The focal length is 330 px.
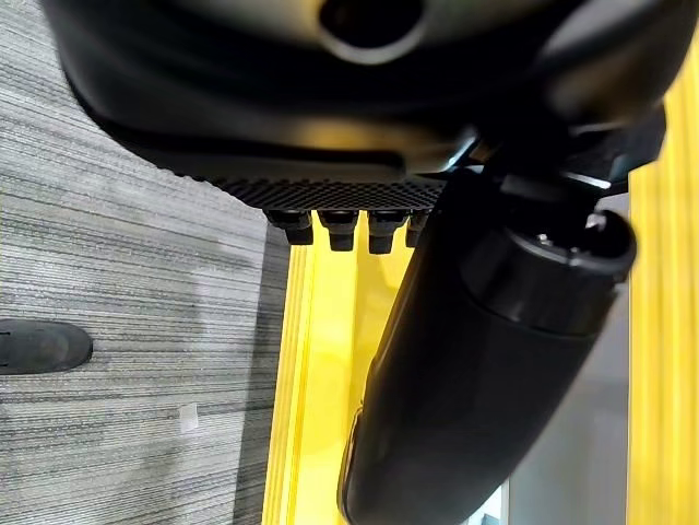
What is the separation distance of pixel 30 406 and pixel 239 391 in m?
0.262

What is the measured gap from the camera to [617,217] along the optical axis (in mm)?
64

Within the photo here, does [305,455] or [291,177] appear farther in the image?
[305,455]

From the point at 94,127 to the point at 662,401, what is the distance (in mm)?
672

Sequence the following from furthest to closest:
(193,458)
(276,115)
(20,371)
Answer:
(193,458), (20,371), (276,115)

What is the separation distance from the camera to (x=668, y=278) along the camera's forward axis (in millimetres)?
188

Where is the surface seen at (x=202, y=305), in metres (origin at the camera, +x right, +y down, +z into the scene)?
(-0.268, 0.050, 0.543)

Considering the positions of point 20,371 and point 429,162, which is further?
point 20,371

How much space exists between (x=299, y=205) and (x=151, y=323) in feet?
1.673

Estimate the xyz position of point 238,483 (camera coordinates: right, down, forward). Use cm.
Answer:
(-21.6, 35.3, 56.3)

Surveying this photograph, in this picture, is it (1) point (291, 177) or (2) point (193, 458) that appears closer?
(1) point (291, 177)

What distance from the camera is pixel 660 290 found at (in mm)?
190

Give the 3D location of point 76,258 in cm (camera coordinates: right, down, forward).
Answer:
(-38.9, -2.2, 44.5)

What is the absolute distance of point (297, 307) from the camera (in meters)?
0.454

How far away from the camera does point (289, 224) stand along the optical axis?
0.139 m

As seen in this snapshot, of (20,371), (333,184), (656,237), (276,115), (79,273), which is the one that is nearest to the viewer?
(276,115)

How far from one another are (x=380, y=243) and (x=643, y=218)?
162 millimetres

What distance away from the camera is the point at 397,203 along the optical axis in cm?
9.3

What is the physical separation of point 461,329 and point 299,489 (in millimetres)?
446

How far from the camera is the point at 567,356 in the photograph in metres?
0.062

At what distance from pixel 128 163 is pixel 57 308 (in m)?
0.222

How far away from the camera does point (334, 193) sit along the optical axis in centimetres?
8.4

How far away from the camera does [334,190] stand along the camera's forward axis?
0.271 feet
